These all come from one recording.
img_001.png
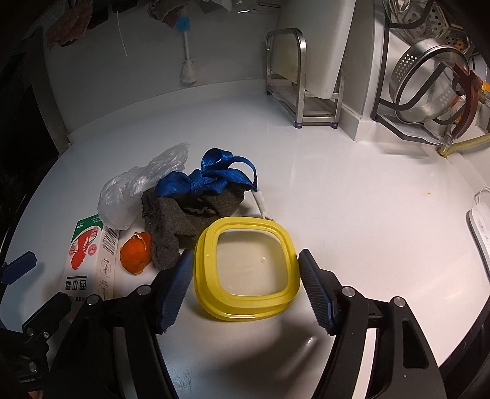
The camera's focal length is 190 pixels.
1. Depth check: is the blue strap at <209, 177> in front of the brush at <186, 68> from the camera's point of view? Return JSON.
{"result": true}
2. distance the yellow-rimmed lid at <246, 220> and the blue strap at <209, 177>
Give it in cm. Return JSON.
{"result_cm": 4.5}
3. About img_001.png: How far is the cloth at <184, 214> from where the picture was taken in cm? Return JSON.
{"result_cm": 12.0}
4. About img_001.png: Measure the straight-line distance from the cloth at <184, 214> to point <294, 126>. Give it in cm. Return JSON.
{"result_cm": 24.8}
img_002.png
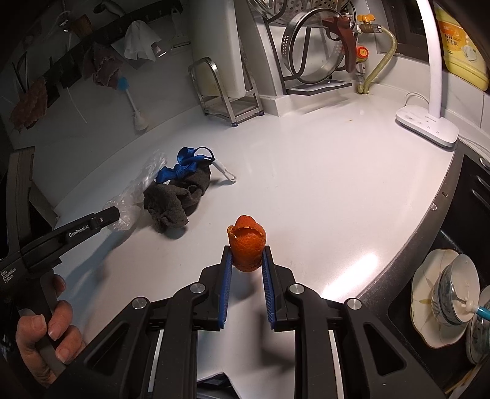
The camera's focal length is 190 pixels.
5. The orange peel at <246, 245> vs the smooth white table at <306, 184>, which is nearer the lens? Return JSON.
{"result": "orange peel"}
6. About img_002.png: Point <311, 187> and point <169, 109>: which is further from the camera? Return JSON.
{"result": "point <169, 109>"}
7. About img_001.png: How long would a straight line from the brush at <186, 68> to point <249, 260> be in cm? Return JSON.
{"result_cm": 45.2}
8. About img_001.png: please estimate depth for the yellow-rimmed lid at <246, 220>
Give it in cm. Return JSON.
{"result_cm": 12.5}
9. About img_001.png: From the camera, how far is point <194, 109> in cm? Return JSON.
{"result_cm": 37.3}
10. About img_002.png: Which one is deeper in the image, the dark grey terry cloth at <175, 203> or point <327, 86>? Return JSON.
{"result": "point <327, 86>"}
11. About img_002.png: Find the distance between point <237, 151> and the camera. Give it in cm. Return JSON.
{"result_cm": 29.3}
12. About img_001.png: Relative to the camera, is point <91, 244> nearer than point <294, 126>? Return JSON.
{"result": true}
